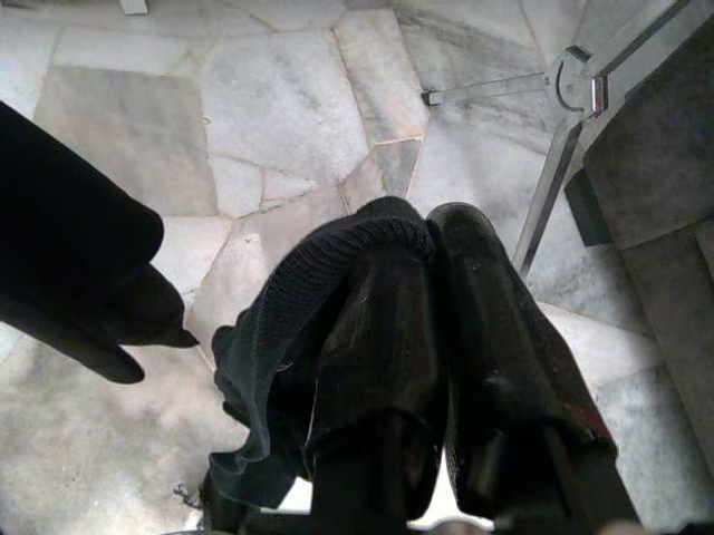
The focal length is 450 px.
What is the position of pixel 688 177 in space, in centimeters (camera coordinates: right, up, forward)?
(43.3, 11.1, 59.1)

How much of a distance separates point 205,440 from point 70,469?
171 millimetres

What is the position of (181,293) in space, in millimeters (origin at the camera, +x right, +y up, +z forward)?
(-271, -48, 687)

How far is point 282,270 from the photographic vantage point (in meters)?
0.082

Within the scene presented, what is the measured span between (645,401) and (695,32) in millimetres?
572

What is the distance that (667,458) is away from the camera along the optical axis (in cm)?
75.2

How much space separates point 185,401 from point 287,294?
635 mm

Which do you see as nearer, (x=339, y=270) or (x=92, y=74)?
(x=339, y=270)

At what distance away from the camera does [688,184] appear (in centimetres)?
59.3

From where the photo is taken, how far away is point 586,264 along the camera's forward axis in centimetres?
83.3

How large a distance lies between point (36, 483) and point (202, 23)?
0.788m

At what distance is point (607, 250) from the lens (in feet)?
2.791

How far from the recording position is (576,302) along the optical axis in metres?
0.807

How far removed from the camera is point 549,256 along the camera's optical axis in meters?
0.824

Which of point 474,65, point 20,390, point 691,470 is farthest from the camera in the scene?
point 474,65

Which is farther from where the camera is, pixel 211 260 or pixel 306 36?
pixel 306 36

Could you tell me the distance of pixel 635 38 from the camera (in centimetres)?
43.2
